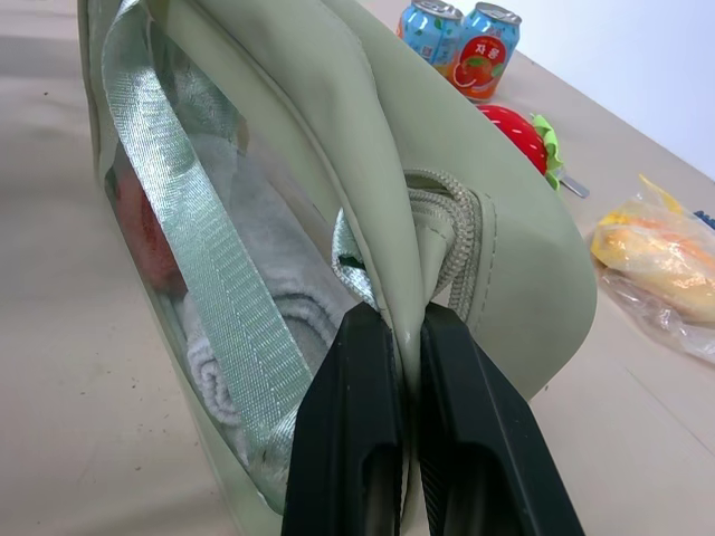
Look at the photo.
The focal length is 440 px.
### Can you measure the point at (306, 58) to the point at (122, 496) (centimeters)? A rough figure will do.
about 16 centimeters

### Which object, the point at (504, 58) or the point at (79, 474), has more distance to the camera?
the point at (504, 58)

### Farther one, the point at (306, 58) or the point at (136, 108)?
the point at (136, 108)

